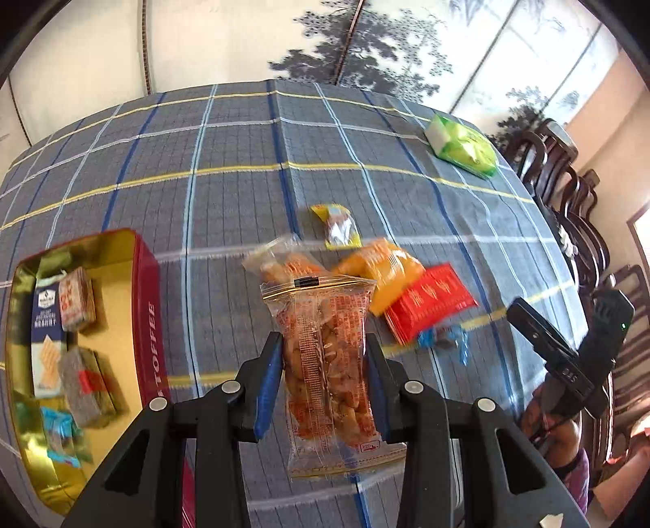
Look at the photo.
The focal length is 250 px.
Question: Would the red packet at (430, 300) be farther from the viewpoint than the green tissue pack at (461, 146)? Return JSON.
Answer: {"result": false}

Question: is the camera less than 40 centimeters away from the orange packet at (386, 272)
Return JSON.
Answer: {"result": true}

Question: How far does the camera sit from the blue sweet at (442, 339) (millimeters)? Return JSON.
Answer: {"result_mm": 224}

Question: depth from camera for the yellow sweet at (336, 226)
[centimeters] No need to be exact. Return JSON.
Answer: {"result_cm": 23}

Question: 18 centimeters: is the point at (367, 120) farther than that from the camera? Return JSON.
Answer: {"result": true}

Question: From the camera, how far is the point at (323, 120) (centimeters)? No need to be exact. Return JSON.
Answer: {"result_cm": 34}

